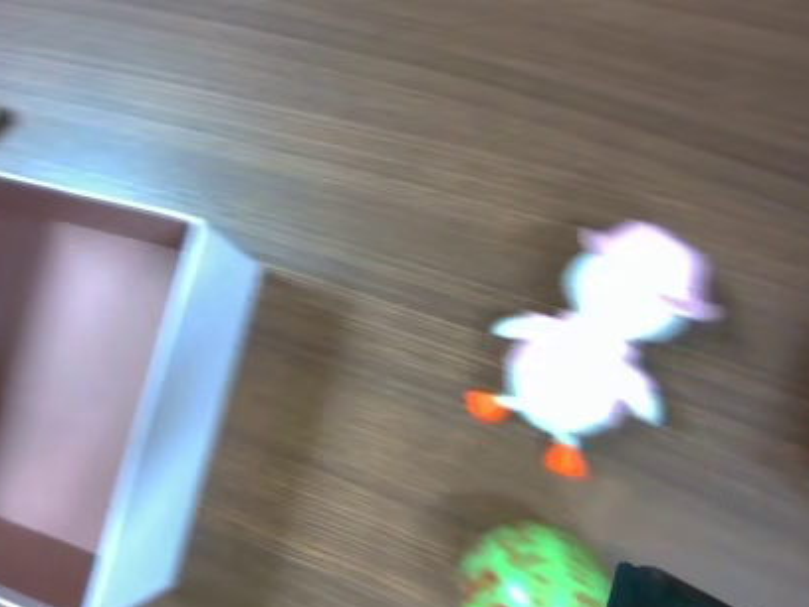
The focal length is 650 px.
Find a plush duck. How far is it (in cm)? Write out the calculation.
Pixel: (576, 379)
Endpoints: (539, 427), (673, 238)
Apparent span = √((673 − 539)² + (427 − 238)²) = 232 px
Physical span ≈ 10.2 cm
Distance from the camera = focal length × physical span / apparent span = 650 × 10.2 / 232 = 28.6 cm
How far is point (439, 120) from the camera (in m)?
0.357
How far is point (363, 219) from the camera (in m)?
0.361
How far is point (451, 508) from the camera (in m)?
0.335
